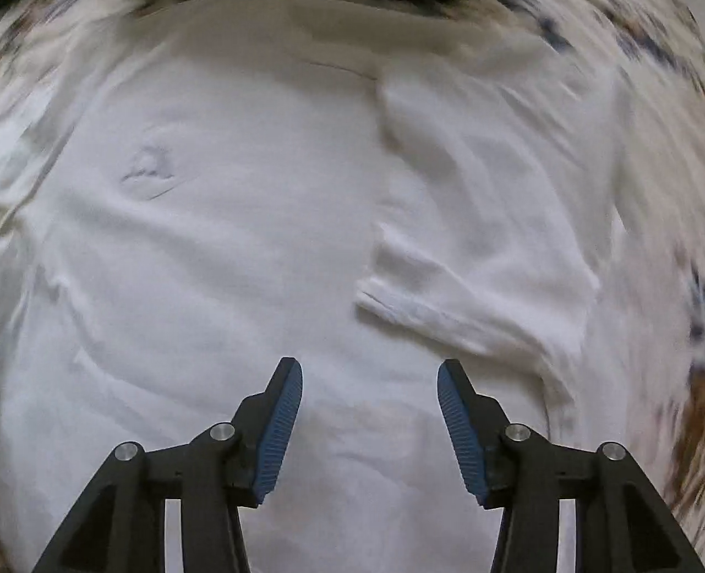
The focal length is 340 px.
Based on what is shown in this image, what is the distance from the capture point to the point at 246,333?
14.3 cm

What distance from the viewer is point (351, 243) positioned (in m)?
0.15

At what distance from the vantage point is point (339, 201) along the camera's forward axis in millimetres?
158

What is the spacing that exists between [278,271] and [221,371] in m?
0.05

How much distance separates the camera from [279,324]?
0.14m

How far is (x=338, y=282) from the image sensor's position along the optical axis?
15.1 centimetres

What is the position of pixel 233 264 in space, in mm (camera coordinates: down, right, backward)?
(-10, -54, -148)

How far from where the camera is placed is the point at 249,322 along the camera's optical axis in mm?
144

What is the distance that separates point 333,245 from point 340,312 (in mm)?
31

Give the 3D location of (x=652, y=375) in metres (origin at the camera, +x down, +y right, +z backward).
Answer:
(0.062, 0.199, -0.154)

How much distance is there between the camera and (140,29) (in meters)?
0.17

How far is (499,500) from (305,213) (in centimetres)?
13.7

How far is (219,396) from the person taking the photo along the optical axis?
0.14 m

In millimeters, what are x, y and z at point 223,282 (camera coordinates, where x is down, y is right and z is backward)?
(-2, -58, -146)

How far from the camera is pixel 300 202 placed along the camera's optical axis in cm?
15.6
